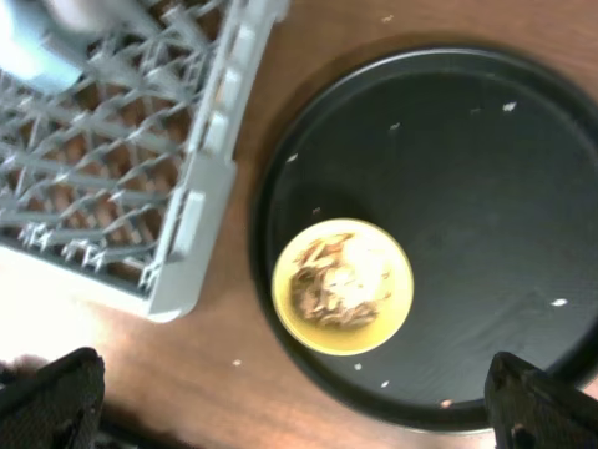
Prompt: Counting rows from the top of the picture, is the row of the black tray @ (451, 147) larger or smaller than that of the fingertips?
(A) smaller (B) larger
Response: A

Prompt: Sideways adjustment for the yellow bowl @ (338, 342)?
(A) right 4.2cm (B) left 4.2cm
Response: A

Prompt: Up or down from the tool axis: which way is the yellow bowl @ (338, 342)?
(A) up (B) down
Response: B

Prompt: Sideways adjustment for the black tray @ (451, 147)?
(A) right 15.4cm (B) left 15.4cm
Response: A

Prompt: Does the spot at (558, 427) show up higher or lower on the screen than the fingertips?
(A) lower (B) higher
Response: A

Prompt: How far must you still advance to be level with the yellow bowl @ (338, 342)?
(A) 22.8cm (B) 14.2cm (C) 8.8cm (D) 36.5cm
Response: A

